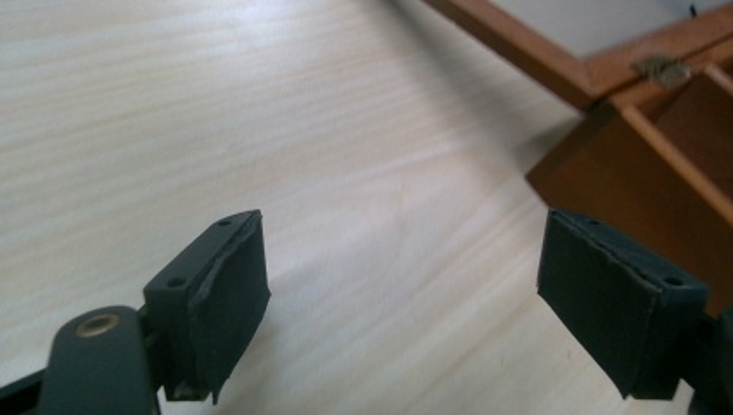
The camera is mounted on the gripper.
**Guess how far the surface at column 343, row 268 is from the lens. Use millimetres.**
133 mm

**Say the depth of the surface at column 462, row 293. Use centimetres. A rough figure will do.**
14 cm

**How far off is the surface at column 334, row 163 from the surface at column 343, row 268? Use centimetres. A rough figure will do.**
4 cm

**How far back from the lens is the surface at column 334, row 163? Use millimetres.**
153 mm

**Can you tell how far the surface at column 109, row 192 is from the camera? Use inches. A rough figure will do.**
5 in

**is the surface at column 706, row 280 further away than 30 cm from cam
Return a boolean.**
False

